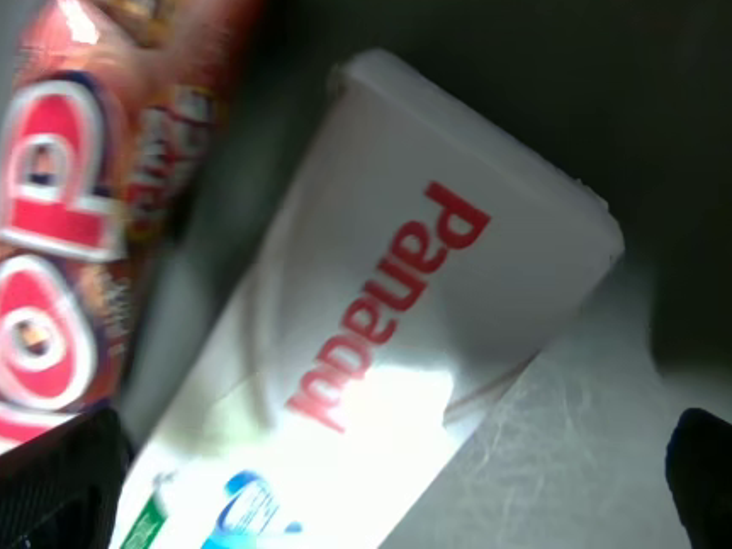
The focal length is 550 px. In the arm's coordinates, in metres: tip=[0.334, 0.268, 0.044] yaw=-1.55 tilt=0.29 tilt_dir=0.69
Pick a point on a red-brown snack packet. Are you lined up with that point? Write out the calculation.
Red-brown snack packet: pixel (126, 73)
Where the gripper would land: (390, 438)
Gap right in the image ≈ -0.048 m
Gap up in the image ≈ 0.061 m
Image right, in the arm's axes = (cos(yaw), sin(yaw)) = (cos(-1.55), sin(-1.55)) = (0.021, -1.000)
Image up, in the arm's axes = (-sin(yaw), cos(yaw)) = (1.000, 0.021)
Move = gap right · image right + gap up · image up = -0.048 · (0.021, -1.000) + 0.061 · (1.000, 0.021) = (0.060, 0.049) m
New position = tip + move = (0.334, 0.268) + (0.060, 0.049) = (0.394, 0.317) m
Distance to move = √(0.060² + 0.049²) = 0.077 m
Lined up (within 0.02 m)? 0.077 ≥ 0.02, so no
